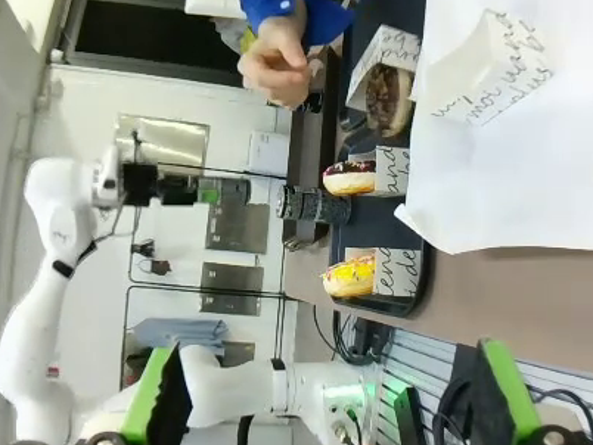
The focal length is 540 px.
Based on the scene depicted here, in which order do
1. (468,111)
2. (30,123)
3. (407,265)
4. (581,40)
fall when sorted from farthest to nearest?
(30,123) → (407,265) → (468,111) → (581,40)

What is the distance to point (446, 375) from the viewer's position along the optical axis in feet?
2.46

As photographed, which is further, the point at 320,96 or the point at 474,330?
the point at 320,96

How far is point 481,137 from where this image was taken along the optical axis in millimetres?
441

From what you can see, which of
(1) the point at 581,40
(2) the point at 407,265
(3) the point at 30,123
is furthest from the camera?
(3) the point at 30,123

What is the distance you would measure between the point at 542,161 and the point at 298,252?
659 millimetres

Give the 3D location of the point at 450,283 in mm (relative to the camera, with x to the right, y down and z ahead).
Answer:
(150, 60, 509)

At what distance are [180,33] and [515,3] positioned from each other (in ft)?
8.54

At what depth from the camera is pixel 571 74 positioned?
33.1cm

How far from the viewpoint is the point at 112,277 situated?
2.80 meters

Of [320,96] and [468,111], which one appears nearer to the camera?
[468,111]

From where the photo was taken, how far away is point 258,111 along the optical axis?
279.5 centimetres

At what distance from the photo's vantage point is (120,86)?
273.5 cm

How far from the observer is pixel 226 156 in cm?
280.1

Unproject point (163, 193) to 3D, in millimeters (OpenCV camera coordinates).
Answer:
(-220, -47, 869)

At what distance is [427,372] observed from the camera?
31.74 inches

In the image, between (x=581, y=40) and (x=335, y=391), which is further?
(x=335, y=391)

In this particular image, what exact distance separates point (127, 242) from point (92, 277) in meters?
0.29

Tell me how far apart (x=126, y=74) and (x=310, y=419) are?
2.35 meters

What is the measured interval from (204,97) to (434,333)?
8.062 feet

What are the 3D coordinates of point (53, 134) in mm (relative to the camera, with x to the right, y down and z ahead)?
(-1334, -473, 2727)

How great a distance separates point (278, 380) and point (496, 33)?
0.71 meters

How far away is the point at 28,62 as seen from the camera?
2.51 meters
